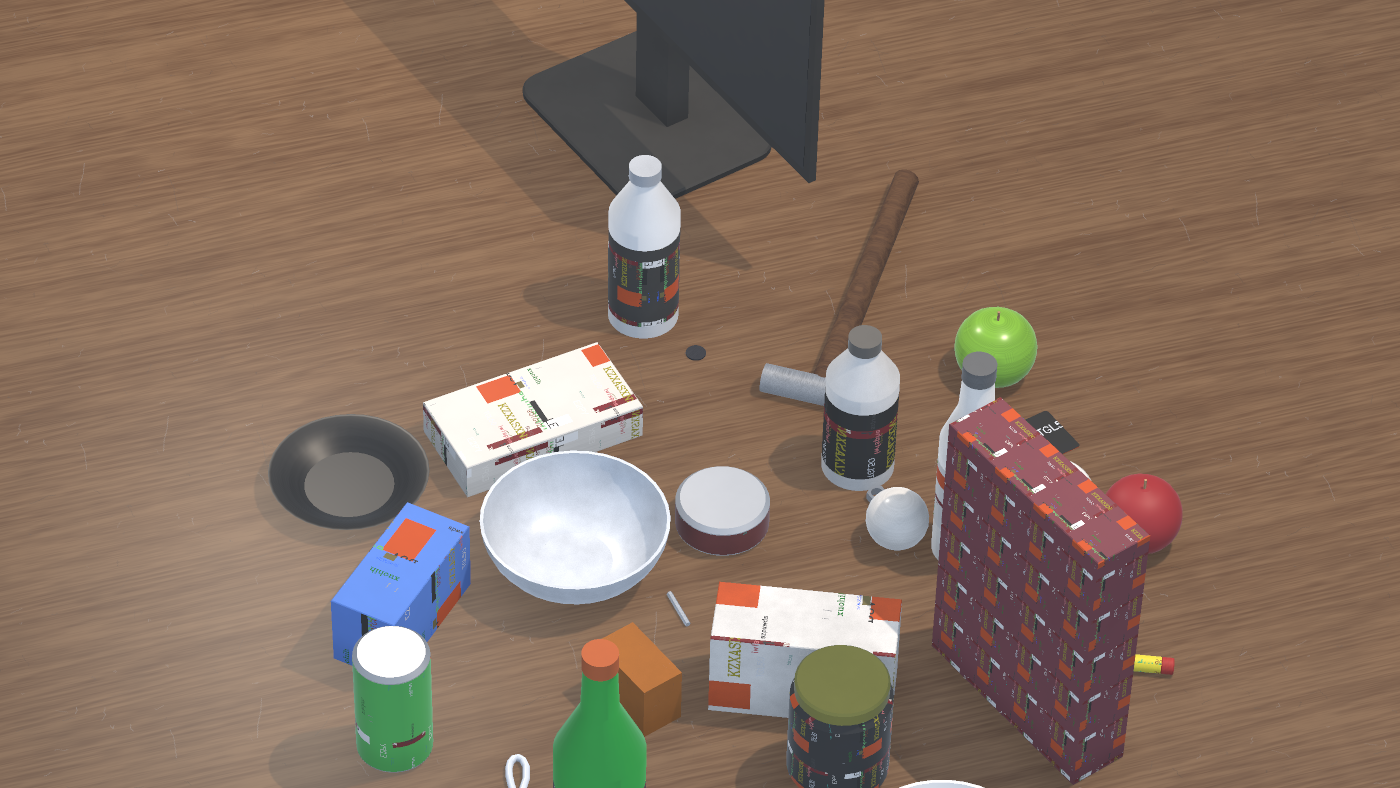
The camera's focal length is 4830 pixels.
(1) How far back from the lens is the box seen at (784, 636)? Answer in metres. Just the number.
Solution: 4.13
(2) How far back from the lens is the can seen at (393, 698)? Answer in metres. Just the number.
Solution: 4.07
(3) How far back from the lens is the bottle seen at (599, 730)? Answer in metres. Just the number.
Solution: 3.87
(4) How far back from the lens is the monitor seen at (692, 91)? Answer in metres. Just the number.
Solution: 4.75
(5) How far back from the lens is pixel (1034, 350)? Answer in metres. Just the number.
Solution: 4.45
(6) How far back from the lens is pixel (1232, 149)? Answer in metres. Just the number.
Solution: 4.72
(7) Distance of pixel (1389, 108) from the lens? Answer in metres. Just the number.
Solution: 4.77
